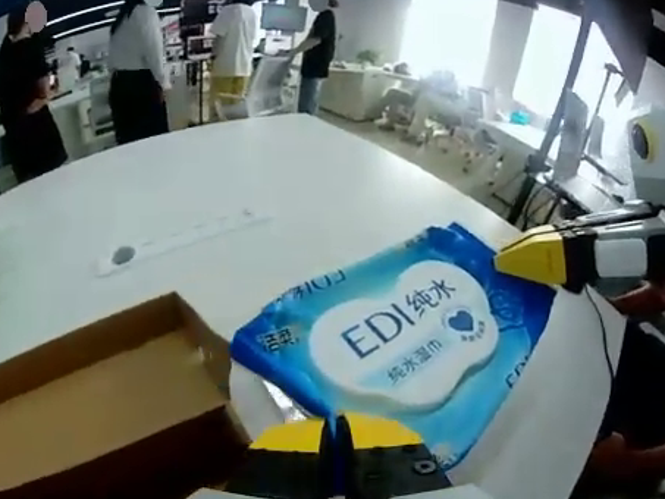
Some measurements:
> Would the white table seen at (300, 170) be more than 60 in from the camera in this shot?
no
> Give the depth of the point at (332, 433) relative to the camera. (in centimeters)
Close to 10.3 cm.
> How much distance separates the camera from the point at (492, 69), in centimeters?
349.0 cm or so.
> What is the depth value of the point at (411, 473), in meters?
Approximately 0.065 m.
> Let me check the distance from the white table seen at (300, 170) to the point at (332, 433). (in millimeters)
About 599 mm apart.
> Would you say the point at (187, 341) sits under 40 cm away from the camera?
yes
